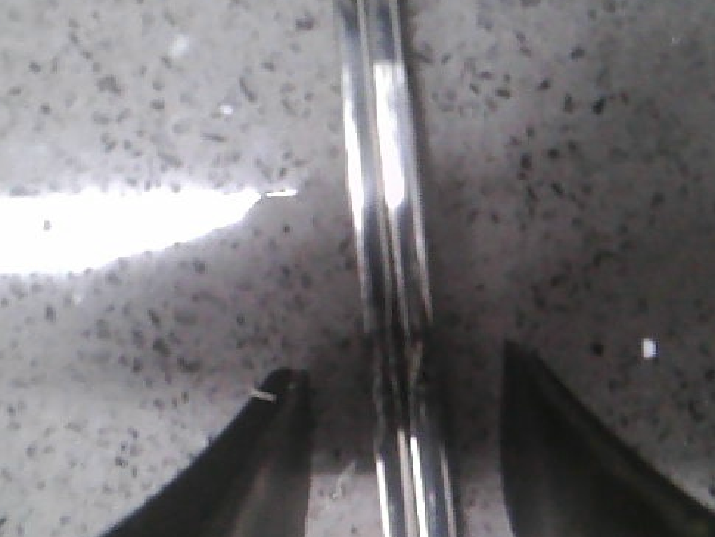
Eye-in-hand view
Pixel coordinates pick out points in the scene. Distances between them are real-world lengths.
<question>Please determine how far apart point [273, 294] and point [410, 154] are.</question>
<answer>3.3 cm</answer>
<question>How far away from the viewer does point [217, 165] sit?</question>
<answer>11.7 cm</answer>
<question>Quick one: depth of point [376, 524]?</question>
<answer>13.6 cm</answer>
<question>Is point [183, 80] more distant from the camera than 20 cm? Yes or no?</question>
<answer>No</answer>
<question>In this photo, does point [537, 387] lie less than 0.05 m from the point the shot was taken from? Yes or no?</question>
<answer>No</answer>
